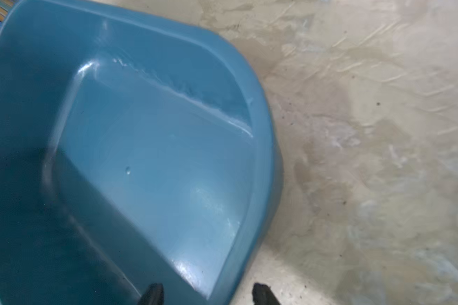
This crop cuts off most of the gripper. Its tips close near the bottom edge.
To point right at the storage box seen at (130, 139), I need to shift 6.4 cm left and 2.0 cm up.
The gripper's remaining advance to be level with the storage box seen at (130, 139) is 11.6 cm.
